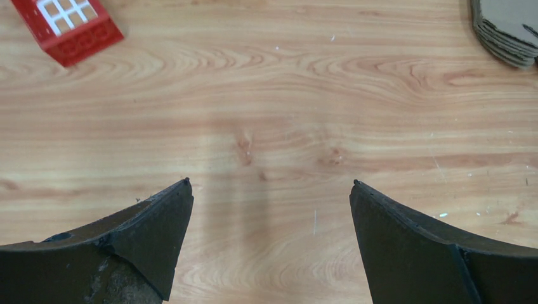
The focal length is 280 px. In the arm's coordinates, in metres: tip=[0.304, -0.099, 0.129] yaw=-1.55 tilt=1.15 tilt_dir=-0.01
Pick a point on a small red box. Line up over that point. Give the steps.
Small red box: at (73, 28)
Going straight down, the gripper lands at: (262, 203)
Gap right in the picture ≈ -0.175 m
Gap up in the picture ≈ 0.151 m
Picture right, in the arm's axes = (cos(yaw), sin(yaw)) = (cos(-1.55), sin(-1.55)) = (0.021, -1.000)
Picture up, in the arm's axes = (-sin(yaw), cos(yaw)) = (1.000, 0.021)
Move = gap right * picture right + gap up * picture up = -0.175 * (0.021, -1.000) + 0.151 * (1.000, 0.021) = (0.147, 0.178) m
Target = tip + move = (0.304, -0.099) + (0.147, 0.178) = (0.451, 0.079) m
Distance to move = sqrt(0.147^2 + 0.178^2) = 0.231 m
Already lined up (within 0.02 m)? 0.231 >= 0.02, so no
